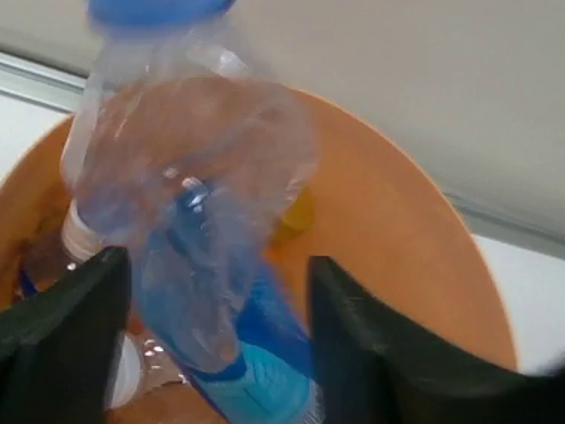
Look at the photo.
What's the distance from my viewpoint to the surface at [342, 280]?
It's roughly 0.124 metres from the lens.
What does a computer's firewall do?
Filters network traffic
distance camera the surface at [329, 396]
0.117 metres.
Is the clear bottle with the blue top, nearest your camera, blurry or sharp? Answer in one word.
Blurry
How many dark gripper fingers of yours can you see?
Two
Camera distance of the surface at [31, 336]?
That's 0.087 metres.
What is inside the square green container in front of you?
The container is round and orange, and holds bottles.
Which one is closer to the lens, the surface at [292, 278] or the large round pale-orange plastic bin near [409, 243], in this image?
The large round pale-orange plastic bin near [409, 243], by the look of it.
